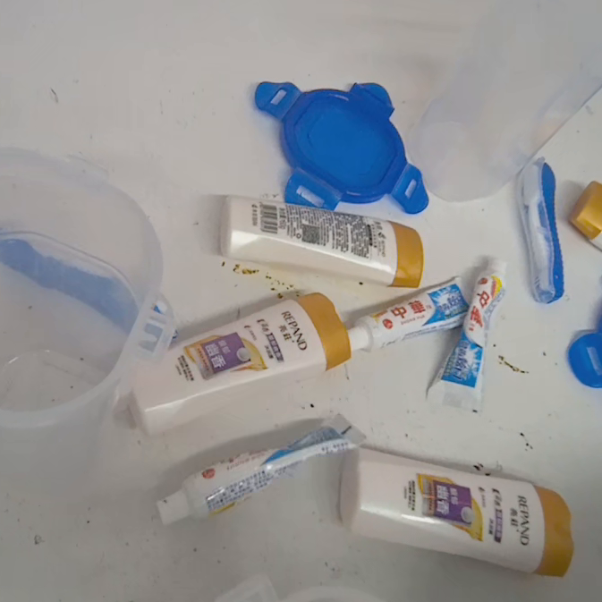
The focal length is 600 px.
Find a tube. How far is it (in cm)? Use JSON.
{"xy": [229, 481], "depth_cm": 29.0}
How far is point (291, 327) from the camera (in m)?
0.32
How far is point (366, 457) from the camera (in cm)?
30.4
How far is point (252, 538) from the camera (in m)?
0.29
